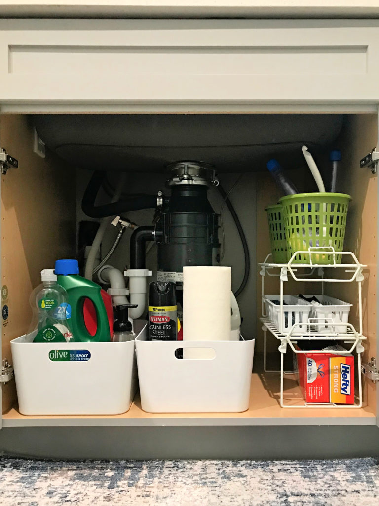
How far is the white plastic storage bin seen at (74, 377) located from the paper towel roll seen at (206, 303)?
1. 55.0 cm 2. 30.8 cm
2
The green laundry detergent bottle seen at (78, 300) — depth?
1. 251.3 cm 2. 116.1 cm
2
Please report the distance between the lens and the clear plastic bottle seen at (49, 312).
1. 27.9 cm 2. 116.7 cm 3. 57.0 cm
2
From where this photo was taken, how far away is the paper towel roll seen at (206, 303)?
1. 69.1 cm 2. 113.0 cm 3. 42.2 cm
2
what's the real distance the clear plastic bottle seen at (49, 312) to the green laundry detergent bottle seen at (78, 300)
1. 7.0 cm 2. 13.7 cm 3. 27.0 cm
1
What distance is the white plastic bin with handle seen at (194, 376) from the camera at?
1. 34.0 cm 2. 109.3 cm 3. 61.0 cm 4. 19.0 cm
2
